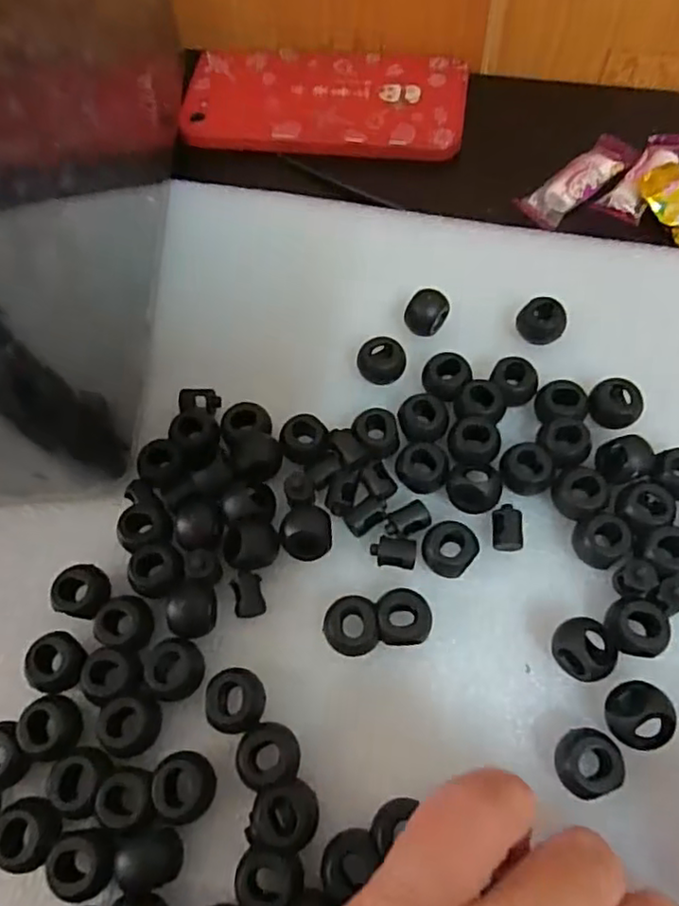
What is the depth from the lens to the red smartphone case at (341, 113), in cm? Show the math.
Edges: (184, 97), (465, 112)
Physical size parallel to the image plane ~ 14.0 cm
Size in pixels = sqrt((465 - 184)**2 + (112 - 97)**2) = 281 px
Focal length ~ 630 px
Depth = focal length * physical size / size in pixels = 630 * 14.0 / 281 = 31.4 cm
